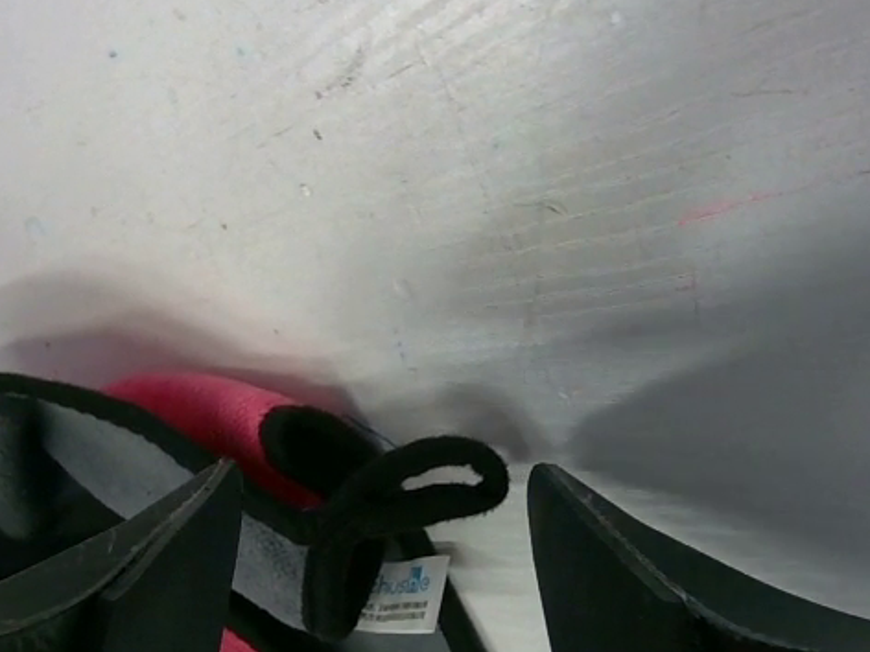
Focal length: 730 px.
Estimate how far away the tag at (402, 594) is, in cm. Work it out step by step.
True size ~ 2.0 cm
Endpoints: (402, 562), (402, 632)
Size in the image = 632 - 562 = 70 px
Distance from the camera = focal length * true size / size in the image = 730 * 2.0 / 70 = 20.9 cm
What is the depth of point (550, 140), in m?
0.119
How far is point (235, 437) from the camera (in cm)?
19.0
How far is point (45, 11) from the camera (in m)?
0.183
